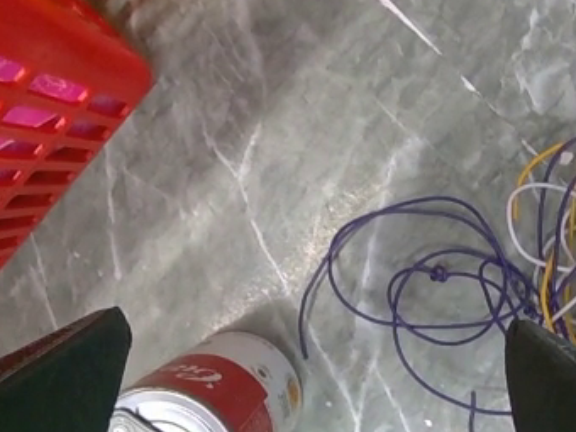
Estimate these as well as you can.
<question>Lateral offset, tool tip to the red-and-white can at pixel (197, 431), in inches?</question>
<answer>1.8 inches to the left, approximately.</answer>
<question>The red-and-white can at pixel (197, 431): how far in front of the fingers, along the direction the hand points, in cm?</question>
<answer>The red-and-white can at pixel (197, 431) is 2.0 centimeters ahead.</answer>
